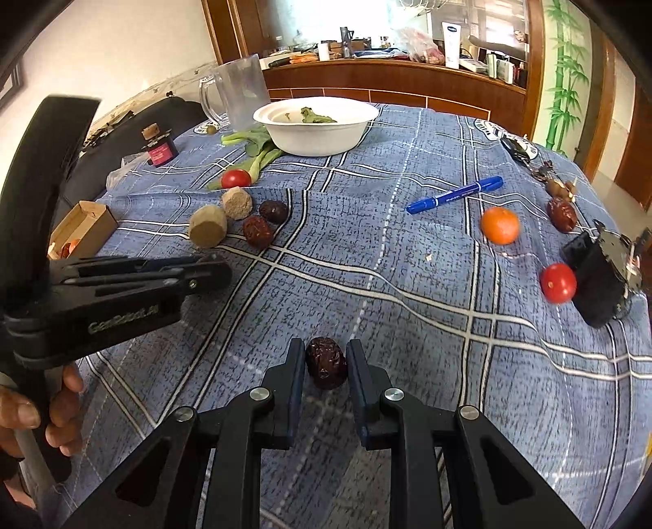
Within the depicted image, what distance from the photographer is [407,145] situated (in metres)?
0.269

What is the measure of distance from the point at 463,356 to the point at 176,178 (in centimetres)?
41.8

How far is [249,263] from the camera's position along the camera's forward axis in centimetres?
18.3

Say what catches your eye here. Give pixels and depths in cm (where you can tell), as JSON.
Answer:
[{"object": "wrinkled date", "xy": [326, 361], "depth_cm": 10.9}, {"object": "box", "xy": [84, 228]}]

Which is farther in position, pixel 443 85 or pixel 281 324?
pixel 443 85

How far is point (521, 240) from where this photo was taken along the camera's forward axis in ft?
0.506

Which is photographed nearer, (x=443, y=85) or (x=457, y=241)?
(x=457, y=241)

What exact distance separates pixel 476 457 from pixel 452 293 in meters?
0.114

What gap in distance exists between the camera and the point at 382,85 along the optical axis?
608 millimetres

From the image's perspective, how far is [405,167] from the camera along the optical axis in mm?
240

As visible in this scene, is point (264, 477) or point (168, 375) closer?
point (264, 477)

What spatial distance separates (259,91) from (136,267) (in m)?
0.339

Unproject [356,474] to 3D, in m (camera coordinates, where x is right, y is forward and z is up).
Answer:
(0.016, 0.093, -0.093)

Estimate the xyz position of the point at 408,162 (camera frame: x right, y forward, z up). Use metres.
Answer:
(0.096, 0.245, 0.132)

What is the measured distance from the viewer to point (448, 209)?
7.60 inches

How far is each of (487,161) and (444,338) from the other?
254mm

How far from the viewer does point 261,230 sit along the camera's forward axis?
0.596ft

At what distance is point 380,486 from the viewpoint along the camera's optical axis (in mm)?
87
